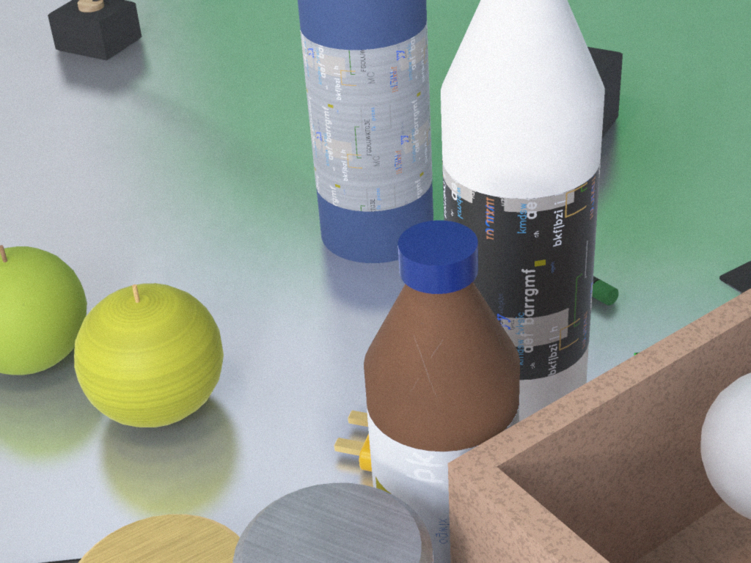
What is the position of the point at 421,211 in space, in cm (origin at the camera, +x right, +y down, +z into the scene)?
(2.9, -4.5, 76.9)

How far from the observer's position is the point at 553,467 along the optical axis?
18.88 inches

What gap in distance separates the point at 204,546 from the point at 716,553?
239 mm

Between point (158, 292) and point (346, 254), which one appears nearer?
point (158, 292)

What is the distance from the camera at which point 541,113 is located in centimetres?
52.7

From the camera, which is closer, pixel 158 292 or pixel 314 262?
pixel 158 292

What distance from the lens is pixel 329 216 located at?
0.770m

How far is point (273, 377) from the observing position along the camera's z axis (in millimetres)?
689

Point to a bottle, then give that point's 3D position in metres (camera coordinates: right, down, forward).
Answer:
(436,374), at (0.023, 0.035, 0.455)

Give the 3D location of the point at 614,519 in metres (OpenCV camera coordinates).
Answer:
(0.106, 0.105, 0.531)

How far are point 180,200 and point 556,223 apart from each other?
367 millimetres

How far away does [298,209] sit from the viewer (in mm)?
833

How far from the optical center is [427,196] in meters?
0.771

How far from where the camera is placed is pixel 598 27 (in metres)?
1.042

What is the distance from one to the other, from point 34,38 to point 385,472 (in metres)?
0.739

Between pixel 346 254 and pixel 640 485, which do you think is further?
pixel 346 254

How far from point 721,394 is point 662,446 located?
49 millimetres

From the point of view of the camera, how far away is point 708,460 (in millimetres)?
479
